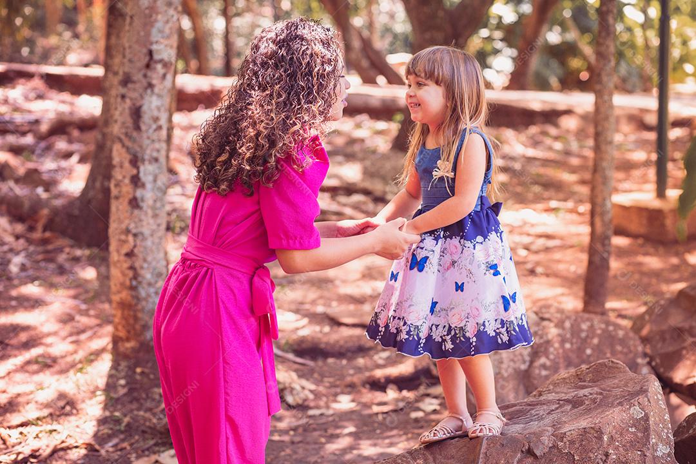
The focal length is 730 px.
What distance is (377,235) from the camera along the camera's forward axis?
236cm

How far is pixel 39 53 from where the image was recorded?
14828 millimetres

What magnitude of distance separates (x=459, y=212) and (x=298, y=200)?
2.45 ft

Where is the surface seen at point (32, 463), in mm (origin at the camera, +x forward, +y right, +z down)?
(3459, -1491, 1095)

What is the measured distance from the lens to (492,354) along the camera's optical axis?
13.0 ft

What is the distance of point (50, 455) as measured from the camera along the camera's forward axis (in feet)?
11.6

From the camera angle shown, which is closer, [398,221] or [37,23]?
[398,221]

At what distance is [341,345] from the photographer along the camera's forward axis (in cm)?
492

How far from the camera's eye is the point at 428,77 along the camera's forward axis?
259cm

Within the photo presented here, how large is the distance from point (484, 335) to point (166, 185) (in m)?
2.22

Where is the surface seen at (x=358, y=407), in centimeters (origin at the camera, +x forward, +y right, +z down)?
(430, 6, 103)

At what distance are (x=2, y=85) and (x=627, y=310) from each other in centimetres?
885

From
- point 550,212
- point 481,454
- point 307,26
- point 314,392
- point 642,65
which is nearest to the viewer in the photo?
point 307,26

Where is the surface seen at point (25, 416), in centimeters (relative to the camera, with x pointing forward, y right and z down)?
(375, -165, 95)

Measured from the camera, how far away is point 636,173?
830 cm

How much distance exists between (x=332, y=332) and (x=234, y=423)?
291 centimetres

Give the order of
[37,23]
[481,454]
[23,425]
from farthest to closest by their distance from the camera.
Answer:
[37,23]
[23,425]
[481,454]

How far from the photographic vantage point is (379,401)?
438cm

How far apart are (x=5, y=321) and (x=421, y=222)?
329 cm

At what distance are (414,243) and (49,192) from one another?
5.06 metres

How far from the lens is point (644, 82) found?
14.7m

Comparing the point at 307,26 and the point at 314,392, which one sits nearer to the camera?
the point at 307,26
